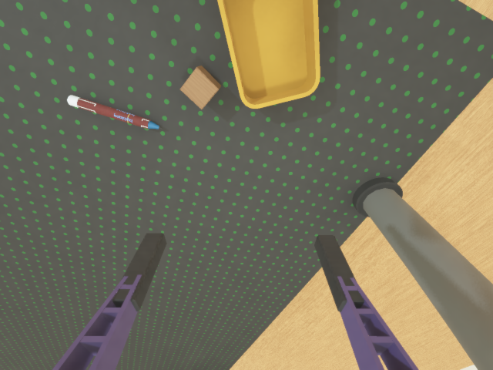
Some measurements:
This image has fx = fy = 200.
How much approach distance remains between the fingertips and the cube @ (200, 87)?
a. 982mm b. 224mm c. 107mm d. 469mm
b
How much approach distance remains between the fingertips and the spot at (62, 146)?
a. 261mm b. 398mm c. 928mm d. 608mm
a
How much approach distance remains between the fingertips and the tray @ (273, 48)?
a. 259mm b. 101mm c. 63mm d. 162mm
a
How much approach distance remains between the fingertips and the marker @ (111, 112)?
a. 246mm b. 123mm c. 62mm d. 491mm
a
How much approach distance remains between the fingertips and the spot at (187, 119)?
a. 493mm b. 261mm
b
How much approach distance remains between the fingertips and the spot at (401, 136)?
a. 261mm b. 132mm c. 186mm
a
